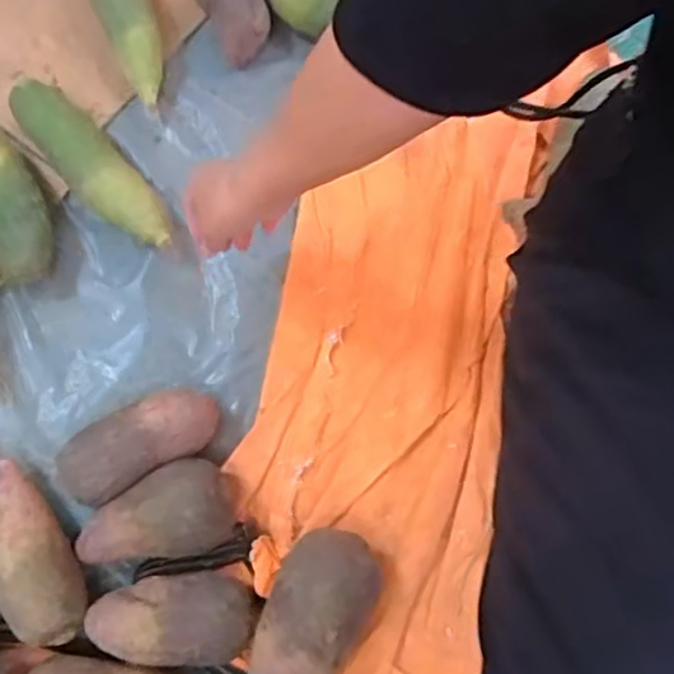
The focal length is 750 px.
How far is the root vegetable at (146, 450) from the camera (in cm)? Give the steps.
Endpoints: (59, 484), (217, 400)
Physical span ≈ 15.8 cm
Apparent span = √((217 − 59)² + (484 − 400)²) = 179 px
Distance from the camera = focal length × physical span ÷ apparent span = 750 × 15.8 ÷ 179 = 66.2 cm
